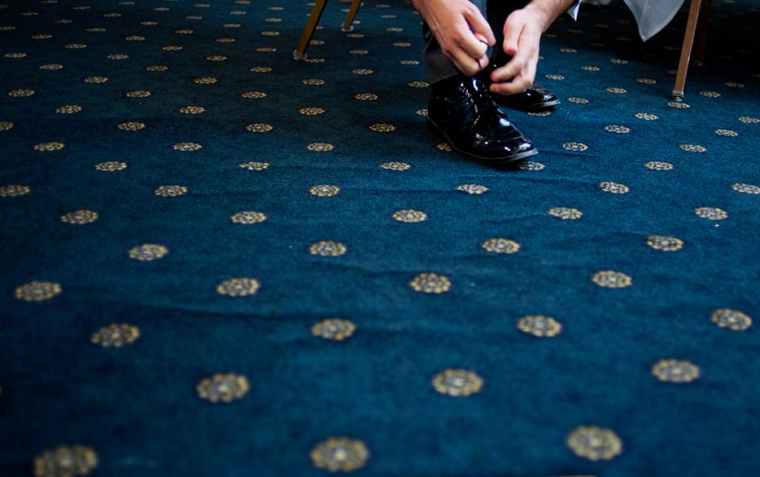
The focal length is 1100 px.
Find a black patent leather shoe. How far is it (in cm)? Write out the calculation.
Position in the image: (476, 125)
Edge pixels: (432, 94), (524, 158)
Span in the image = sqrt((524 - 432)**2 + (158 - 94)**2) = 112 px
Actual span ~ 23.0 cm
Distance = focal length * actual span / span in the image = 1100 * 23.0 / 112 = 225.9 cm
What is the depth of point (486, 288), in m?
1.77
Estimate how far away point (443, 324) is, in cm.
169.0
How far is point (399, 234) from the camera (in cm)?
191.3
